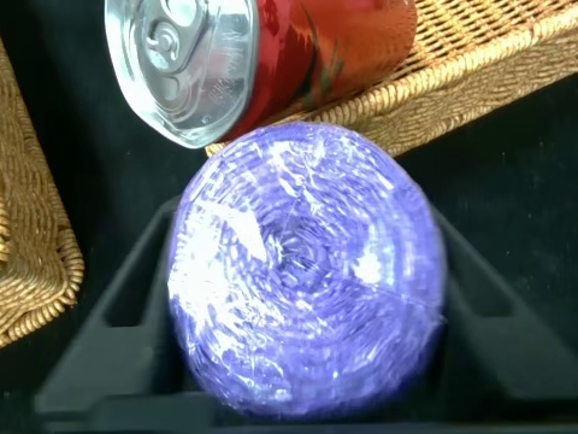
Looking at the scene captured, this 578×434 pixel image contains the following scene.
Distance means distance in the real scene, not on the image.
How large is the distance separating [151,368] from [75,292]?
14.1 centimetres

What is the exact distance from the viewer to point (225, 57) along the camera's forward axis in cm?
9.2

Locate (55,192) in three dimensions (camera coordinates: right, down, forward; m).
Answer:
(-0.125, -0.013, 0.199)

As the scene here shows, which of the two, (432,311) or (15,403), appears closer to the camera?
(432,311)

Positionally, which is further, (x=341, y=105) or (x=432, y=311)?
(x=341, y=105)

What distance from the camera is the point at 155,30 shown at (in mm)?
96

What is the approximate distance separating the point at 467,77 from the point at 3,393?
246mm

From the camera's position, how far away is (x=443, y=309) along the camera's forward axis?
0.269ft

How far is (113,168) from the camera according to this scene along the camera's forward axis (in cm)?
20.9

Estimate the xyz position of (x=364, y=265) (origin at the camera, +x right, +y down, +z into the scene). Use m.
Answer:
(0.015, 0.010, 0.078)

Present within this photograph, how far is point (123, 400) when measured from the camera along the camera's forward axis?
0.060m

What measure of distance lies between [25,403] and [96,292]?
0.056 metres

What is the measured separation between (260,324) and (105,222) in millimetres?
155

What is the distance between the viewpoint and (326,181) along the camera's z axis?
0.082 metres

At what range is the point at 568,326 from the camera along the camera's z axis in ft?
0.619

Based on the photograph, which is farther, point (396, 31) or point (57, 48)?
point (57, 48)

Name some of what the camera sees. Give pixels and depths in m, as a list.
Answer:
- purple wrapped roll [305, 276]: 0.076 m
- red can [241, 54]: 0.091 m

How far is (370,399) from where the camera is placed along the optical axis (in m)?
0.074
